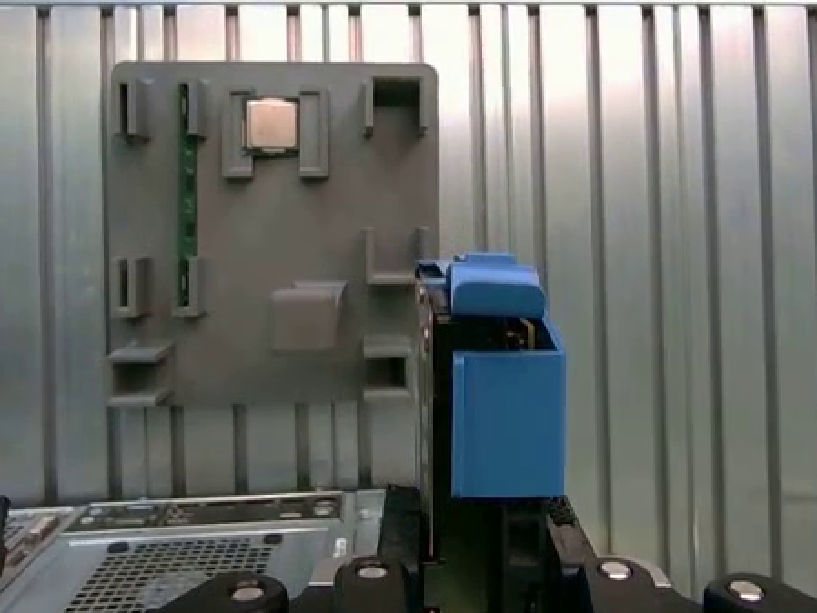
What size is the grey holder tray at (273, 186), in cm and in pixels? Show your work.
True size ≈ 21.4 cm
Edges: (272, 64), (272, 401)
Apparent size = 401 − 64 = 337 px
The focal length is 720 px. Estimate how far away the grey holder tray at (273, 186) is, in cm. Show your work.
Distance from the camera = focal length × true size / apparent size = 720 × 21.4 / 337 = 45.7 cm
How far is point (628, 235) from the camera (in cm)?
48.3
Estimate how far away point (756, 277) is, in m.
0.489
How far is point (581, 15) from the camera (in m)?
0.484
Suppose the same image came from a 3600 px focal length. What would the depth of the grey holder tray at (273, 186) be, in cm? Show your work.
Distance from the camera = focal length × true size / apparent size = 3600 × 21.4 / 337 = 228.6 cm
